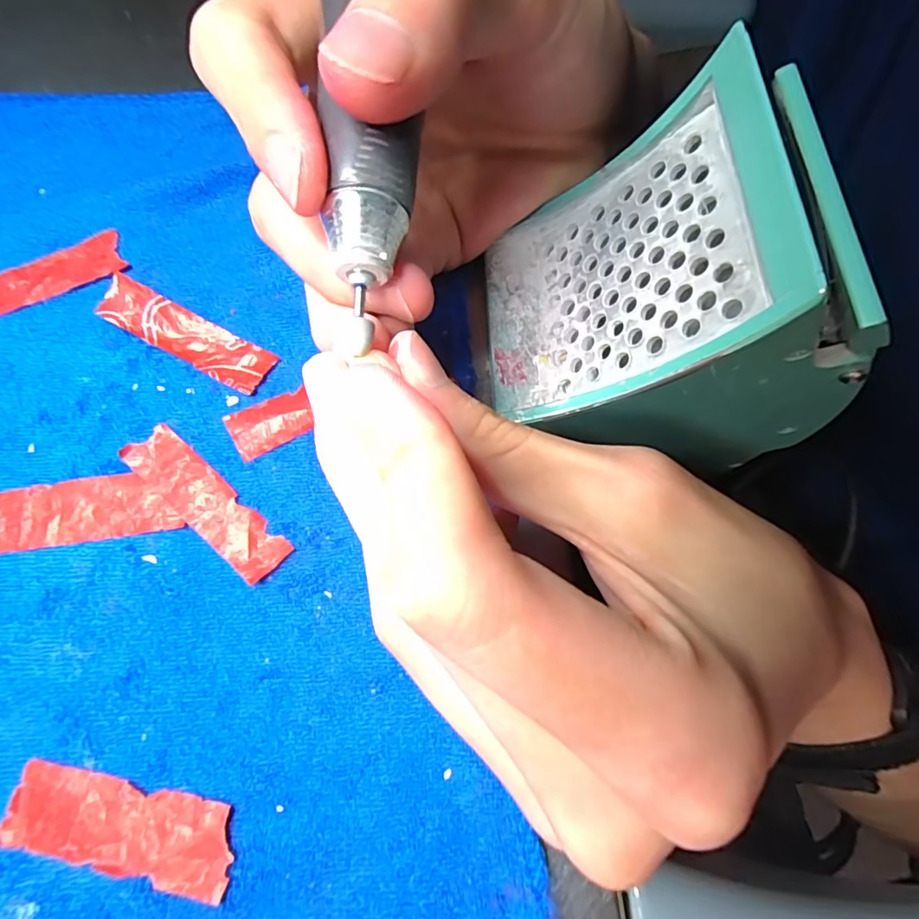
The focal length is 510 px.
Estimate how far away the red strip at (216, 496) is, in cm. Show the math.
Edges: (142, 442), (275, 570)
Physical size ≈ 5.5 cm
Apparent size = √((275 - 142)² + (570 - 442)²) = 185 px
Distance = focal length × physical size / apparent size = 510 × 5.5 / 185 = 15.2 cm
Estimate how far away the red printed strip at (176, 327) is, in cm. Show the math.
Edges: (106, 293), (264, 377)
Physical size ≈ 5.9 cm
Apparent size = √((264 - 106)² + (377 - 293)²) = 179 px
Distance = focal length × physical size / apparent size = 510 × 5.9 / 179 = 16.8 cm
